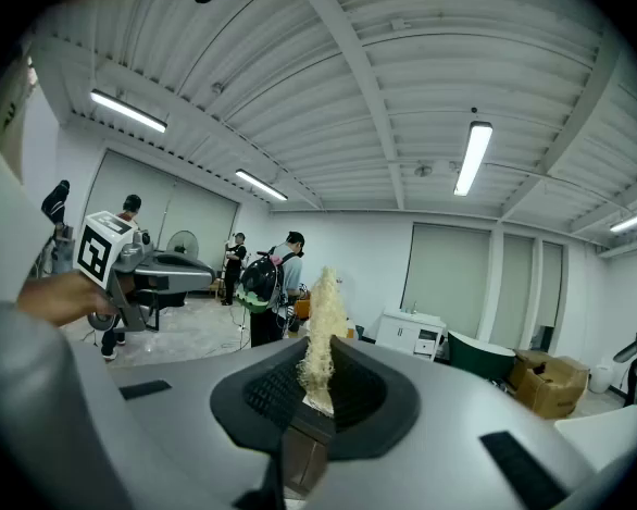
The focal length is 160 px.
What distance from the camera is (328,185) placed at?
3.237m

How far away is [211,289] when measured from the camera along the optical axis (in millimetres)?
3570

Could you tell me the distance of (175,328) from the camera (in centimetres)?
184.4

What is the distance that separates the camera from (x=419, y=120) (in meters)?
1.262

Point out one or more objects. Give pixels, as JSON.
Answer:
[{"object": "scrubber", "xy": [324, 323]}]

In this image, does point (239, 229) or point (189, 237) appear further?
point (239, 229)

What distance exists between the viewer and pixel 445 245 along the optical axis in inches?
108.62

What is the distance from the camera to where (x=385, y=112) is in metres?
1.248

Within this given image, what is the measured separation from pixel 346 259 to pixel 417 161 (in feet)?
7.961

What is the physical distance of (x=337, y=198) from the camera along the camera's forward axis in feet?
12.382

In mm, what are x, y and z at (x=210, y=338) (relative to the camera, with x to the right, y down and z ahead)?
(-1568, 1200, 1972)

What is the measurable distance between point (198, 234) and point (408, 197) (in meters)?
4.917

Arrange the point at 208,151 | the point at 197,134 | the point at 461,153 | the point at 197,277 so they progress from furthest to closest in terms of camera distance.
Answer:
the point at 208,151, the point at 197,134, the point at 461,153, the point at 197,277

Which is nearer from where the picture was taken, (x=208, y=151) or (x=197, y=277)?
(x=197, y=277)

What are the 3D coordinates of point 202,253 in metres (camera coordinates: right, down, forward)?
(-3.043, -0.039, 3.821)

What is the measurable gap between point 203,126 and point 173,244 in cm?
217.6

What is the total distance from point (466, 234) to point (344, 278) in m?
2.738

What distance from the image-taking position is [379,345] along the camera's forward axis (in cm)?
250.1
